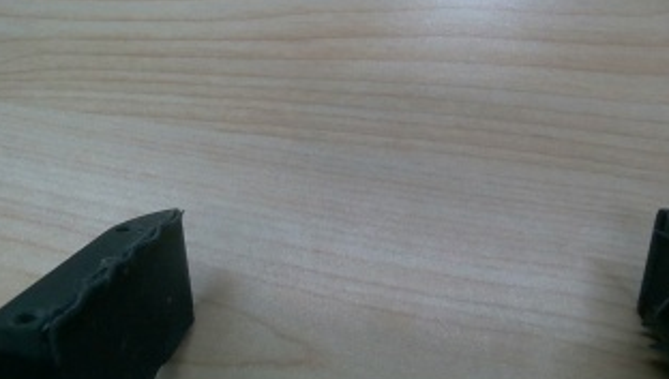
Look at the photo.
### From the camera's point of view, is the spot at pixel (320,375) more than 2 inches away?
yes

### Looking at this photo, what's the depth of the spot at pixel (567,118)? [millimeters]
114 millimeters

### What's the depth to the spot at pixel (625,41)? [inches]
4.9 inches

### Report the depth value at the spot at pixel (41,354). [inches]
2.2 inches

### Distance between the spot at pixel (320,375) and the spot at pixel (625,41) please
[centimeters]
12.0 centimeters

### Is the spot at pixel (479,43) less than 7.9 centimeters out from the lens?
no

